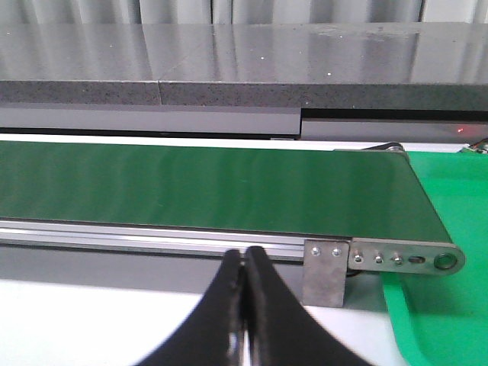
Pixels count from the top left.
The move that takes the tool tip to the green tray at [450, 306], in its own frame, is 16.6 centimetres to the right, 13.8 centimetres down and 15.4 centimetres forward.
The distance from the fingertips to the metal bracket at [327, 270] is 19.5 centimetres.
